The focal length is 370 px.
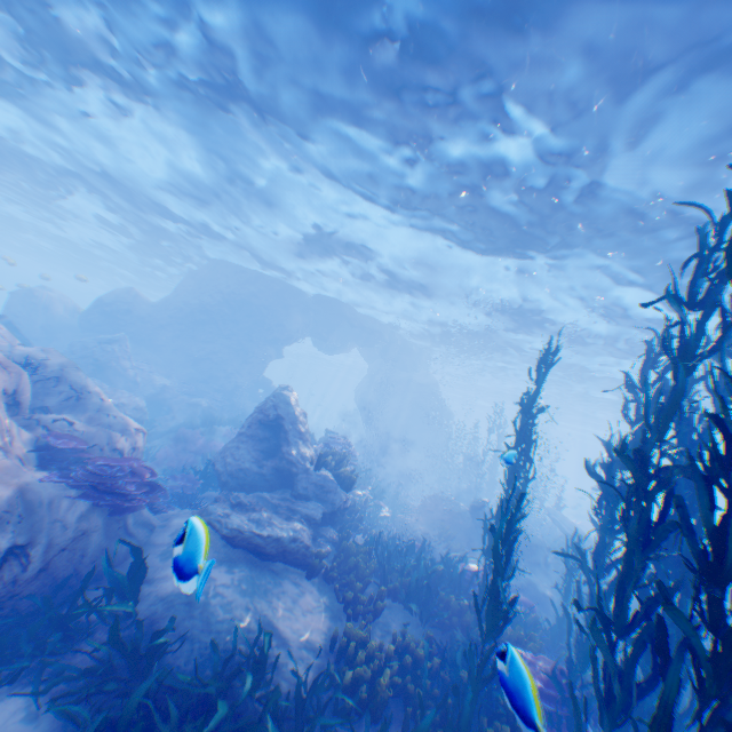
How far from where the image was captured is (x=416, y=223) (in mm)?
15211

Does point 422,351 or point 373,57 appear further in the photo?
point 422,351

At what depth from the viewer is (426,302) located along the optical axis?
23.8 metres

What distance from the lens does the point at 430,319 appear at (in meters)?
27.0

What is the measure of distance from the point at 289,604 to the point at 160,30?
14.5 meters

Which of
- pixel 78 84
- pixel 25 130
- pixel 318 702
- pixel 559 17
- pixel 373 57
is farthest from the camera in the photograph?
pixel 25 130

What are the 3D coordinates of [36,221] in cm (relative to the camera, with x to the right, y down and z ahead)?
(-2919, -1280, 3238)

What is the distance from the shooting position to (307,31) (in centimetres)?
865

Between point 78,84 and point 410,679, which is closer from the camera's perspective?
point 410,679

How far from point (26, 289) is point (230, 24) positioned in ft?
77.0

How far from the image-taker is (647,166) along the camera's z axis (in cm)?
950

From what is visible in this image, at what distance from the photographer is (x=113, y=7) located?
9.52 m

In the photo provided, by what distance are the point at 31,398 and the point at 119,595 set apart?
6.94 metres

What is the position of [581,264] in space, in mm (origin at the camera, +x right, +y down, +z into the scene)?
(8629, -4051, 14648)

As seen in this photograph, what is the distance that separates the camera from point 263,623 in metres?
6.49

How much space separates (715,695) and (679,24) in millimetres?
9872

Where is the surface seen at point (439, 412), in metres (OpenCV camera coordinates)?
(6.89, 4.33, 34.19)

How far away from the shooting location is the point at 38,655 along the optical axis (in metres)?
5.42

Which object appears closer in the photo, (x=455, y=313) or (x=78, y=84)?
(x=78, y=84)

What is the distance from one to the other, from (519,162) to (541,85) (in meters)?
2.41

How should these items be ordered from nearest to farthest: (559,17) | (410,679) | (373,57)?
(410,679)
(559,17)
(373,57)

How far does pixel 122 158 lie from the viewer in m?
17.0

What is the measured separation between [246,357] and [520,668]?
27.8 metres
